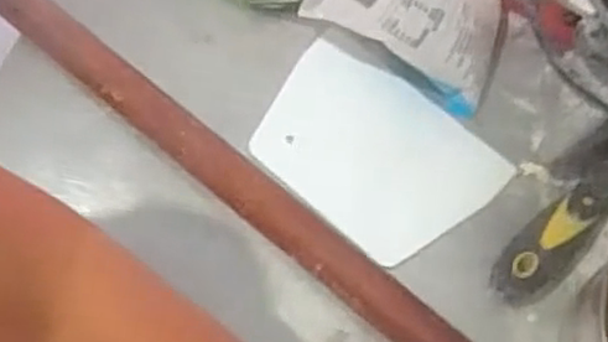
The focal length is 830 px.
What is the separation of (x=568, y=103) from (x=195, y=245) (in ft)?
0.773

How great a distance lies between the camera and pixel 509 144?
0.531 metres

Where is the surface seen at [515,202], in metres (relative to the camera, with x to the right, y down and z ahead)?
(0.131, 0.020, 0.520)

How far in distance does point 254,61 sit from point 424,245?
16.9 centimetres

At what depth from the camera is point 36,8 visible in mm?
534

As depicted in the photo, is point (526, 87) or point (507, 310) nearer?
point (507, 310)

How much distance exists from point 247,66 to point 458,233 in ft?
0.588

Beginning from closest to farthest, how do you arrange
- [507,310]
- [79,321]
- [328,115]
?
1. [79,321]
2. [507,310]
3. [328,115]

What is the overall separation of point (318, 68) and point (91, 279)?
279mm

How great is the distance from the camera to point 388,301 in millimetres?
473

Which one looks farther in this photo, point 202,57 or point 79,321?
point 202,57

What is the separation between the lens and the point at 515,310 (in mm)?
492

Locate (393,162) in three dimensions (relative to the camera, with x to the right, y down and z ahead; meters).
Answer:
(0.057, -0.005, 0.532)

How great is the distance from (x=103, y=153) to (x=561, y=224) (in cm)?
28.2

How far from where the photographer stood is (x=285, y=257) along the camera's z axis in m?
0.516

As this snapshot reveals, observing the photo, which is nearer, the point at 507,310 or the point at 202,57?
the point at 507,310

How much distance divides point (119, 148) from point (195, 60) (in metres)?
0.084

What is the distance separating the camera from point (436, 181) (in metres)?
0.526

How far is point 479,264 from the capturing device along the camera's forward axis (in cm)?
50.5

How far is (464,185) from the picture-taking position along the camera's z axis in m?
0.525

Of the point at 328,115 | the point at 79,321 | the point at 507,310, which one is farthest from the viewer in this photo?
the point at 328,115

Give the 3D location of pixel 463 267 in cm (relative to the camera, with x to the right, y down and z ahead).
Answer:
(9.6, 5.8, 50.4)

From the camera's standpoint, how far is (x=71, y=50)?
0.523 meters
